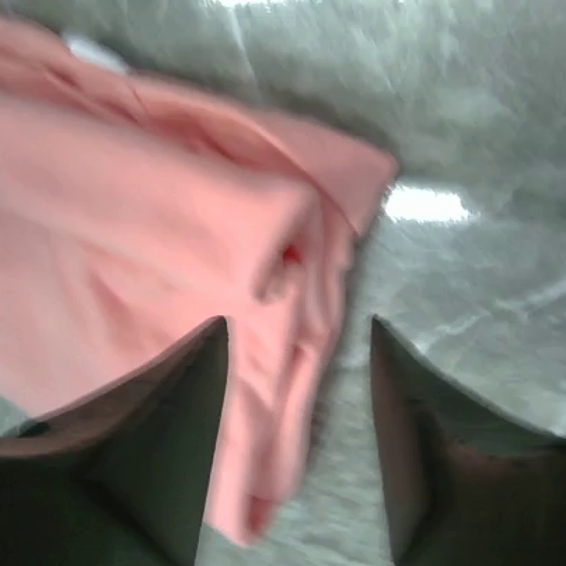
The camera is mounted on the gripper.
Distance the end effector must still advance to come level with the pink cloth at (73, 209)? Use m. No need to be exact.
0.05 m

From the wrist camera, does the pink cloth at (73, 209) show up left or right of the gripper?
left

